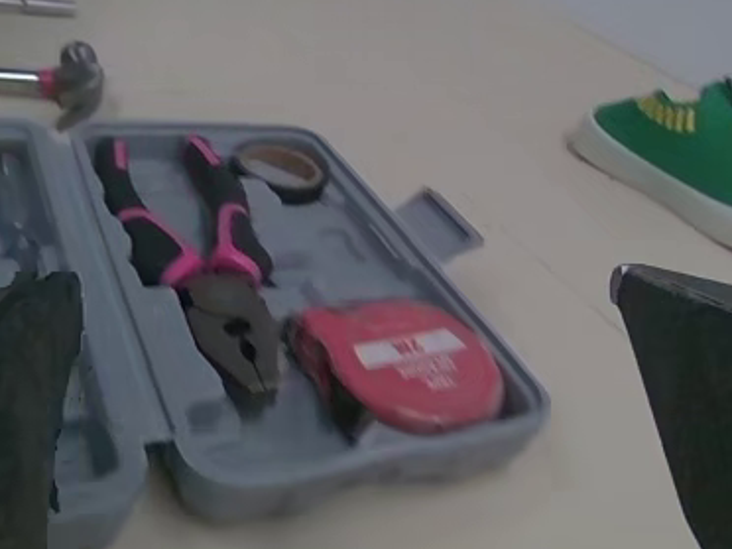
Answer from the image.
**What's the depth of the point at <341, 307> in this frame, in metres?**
0.251 metres

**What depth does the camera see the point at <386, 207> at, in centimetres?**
32.0 centimetres

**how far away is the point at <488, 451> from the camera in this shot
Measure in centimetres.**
22.6 centimetres

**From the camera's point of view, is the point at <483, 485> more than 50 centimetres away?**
no

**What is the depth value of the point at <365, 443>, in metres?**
0.214 metres

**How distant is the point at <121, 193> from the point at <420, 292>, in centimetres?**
11.5 centimetres

